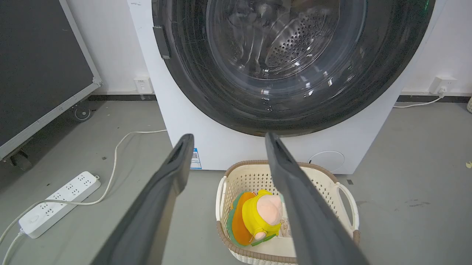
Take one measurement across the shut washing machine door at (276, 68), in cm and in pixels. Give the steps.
True span ≈ 47.1 cm
Endpoints: (167, 68), (404, 68)
Span in pixels = 404 - 167 = 237 px
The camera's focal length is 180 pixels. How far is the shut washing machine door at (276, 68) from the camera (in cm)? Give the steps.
Distance from the camera = focal length · true span / span in pixels = 180 · 47.1 / 237 = 35.8 cm
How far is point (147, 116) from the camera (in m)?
1.01
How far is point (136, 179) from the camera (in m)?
0.67
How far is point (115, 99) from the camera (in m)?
1.17
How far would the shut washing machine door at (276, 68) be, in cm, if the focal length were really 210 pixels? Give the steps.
Distance from the camera = focal length · true span / span in pixels = 210 · 47.1 / 237 = 41.7 cm
